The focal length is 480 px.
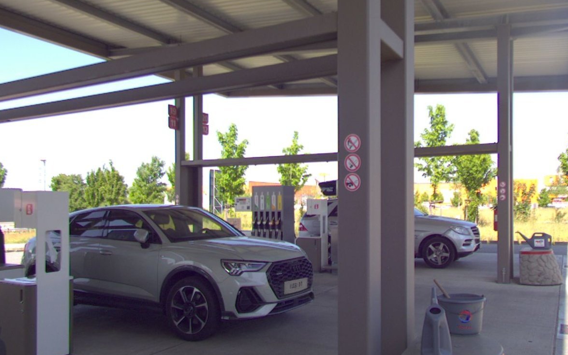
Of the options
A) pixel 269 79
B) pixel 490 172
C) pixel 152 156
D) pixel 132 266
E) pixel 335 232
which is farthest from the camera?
pixel 152 156

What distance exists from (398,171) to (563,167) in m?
10.2

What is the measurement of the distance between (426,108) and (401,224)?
46.5 feet

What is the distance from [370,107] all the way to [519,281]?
7.59 meters

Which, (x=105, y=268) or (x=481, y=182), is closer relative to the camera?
(x=105, y=268)

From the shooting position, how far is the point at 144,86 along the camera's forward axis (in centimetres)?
456

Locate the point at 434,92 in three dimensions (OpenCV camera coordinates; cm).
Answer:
(475, -260, 1507)

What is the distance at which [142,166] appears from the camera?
41205 mm

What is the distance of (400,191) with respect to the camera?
39.7ft

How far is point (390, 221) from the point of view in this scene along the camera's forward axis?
1168 cm

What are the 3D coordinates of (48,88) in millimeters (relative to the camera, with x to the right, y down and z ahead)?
(-2048, -752, 4361)

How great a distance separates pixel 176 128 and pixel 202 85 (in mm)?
8892

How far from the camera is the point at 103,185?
140ft

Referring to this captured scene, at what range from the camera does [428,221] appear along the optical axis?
11226 mm

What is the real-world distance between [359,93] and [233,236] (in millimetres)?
4004

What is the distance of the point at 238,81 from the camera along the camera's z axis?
13.3ft

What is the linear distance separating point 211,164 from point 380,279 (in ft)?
16.8

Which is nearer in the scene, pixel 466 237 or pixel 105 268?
pixel 105 268

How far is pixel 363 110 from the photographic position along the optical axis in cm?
268

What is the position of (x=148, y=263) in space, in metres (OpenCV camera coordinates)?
(-1.57, 0.98, 5.70)

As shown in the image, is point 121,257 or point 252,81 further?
point 121,257

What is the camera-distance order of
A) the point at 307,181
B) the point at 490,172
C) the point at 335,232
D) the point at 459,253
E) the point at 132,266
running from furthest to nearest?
the point at 307,181 → the point at 490,172 → the point at 335,232 → the point at 459,253 → the point at 132,266

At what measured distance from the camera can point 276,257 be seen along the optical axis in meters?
5.50
